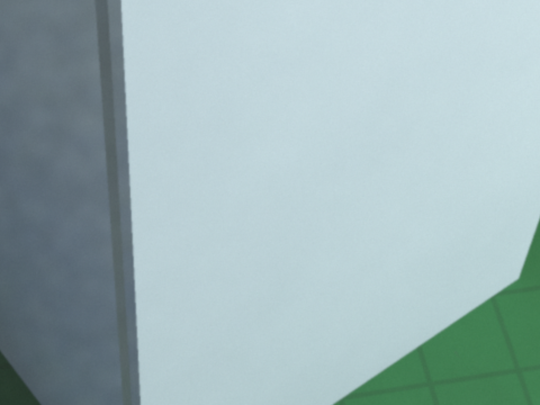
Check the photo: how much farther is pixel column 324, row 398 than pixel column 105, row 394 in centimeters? That's about 9.6 centimetres.
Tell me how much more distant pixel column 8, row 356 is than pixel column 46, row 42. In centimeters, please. Pixel column 8, row 356 sits 23.8 centimetres further back.
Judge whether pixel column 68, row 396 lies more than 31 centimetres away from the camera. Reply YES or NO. YES.
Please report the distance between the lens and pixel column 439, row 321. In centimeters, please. Looks like 63.4 centimetres.
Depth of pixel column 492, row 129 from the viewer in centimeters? It's 52.6 centimetres away.
